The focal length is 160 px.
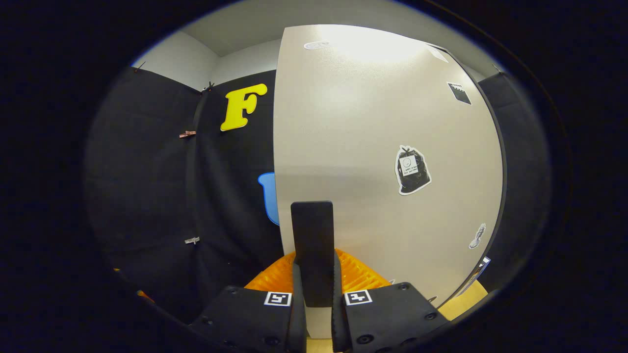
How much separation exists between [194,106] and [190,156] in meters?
0.39

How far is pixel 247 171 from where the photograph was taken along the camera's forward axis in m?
0.67

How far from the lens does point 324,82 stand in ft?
0.43

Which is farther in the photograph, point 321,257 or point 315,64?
point 315,64

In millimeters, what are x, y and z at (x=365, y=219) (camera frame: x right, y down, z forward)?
(46, 40, 134)

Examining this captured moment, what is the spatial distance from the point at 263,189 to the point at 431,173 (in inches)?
25.54

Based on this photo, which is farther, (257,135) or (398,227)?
(257,135)

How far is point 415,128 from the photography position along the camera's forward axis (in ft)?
0.42

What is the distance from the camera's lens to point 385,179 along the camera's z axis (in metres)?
0.13

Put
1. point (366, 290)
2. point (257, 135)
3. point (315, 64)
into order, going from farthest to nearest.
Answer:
point (257, 135), point (315, 64), point (366, 290)

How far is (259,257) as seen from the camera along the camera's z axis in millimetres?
676

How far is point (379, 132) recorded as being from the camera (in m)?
0.13

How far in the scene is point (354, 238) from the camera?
5.29 inches

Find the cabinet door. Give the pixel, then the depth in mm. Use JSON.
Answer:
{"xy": [382, 162], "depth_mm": 132}

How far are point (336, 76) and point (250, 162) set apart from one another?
62.4 centimetres

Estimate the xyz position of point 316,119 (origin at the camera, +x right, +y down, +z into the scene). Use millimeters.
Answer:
(1, -62, 132)

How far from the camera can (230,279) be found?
63.4cm
